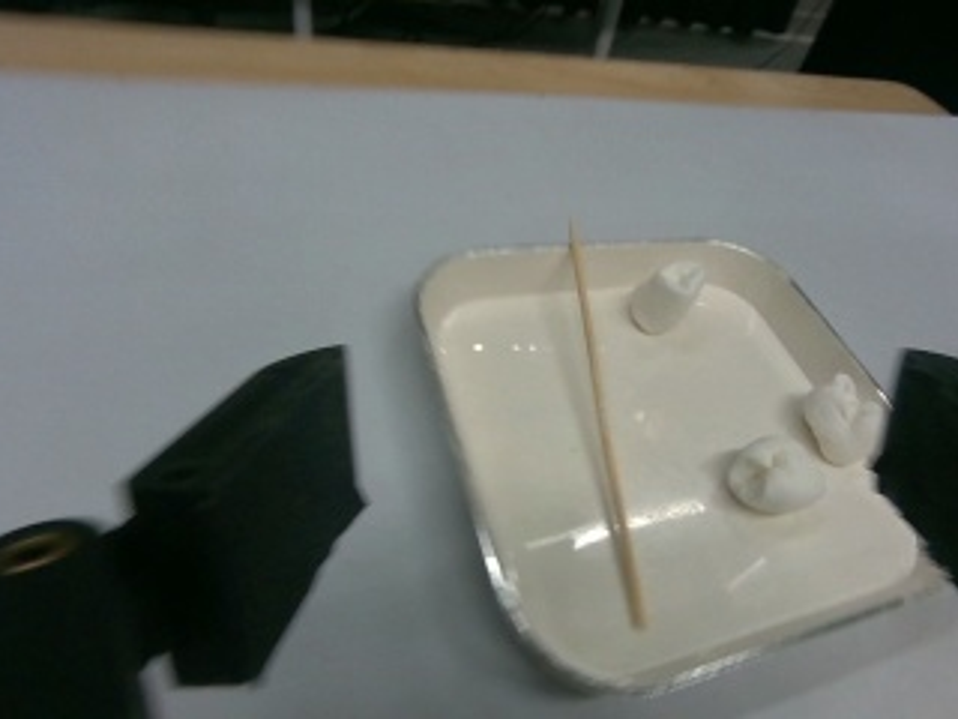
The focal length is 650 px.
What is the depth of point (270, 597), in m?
0.072
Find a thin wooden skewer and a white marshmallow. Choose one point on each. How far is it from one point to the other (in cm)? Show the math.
Thin wooden skewer: pixel (621, 528), depth ≈ 18.5 cm
White marshmallow: pixel (666, 298), depth ≈ 23.5 cm
Difference in the image plane ≈ 7.4 cm
Depth difference = 23.5 − 18.5 = 5.0 cm
Distance = √(difference in the image plane² + depth difference²) = √(7.4² + 5.0²) = 8.9 cm
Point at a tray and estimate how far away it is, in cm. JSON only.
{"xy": [755, 579], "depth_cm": 18.6}
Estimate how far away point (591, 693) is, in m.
0.158
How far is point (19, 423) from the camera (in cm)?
17.0
